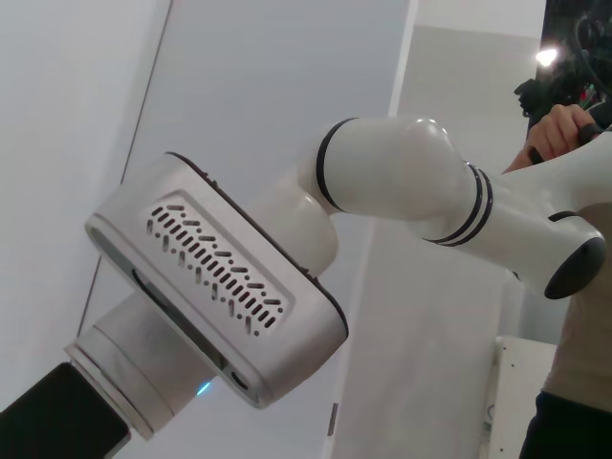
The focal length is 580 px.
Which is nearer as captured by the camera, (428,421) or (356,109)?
(356,109)

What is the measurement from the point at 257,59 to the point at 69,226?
1.281 feet

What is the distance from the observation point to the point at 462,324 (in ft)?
5.940

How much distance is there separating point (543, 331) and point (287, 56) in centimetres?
150.3

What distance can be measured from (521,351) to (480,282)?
9.20 inches

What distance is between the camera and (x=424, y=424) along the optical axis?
1763mm

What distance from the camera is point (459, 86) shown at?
203.6 cm

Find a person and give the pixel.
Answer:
(585, 349)

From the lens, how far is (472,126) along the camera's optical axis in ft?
6.541

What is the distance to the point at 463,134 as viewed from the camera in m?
1.993

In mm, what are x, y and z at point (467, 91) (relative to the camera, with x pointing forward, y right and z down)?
(2028, 579, -489)

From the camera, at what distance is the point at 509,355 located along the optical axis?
1.763 meters

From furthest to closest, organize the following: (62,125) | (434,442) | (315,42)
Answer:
(434,442) > (315,42) > (62,125)

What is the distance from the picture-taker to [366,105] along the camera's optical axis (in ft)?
2.938

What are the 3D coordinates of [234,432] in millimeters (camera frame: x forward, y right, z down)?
(815, -90, 279)

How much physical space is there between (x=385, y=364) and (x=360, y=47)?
3.772 ft

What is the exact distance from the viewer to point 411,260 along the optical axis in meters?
1.876

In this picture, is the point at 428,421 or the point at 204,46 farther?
the point at 428,421
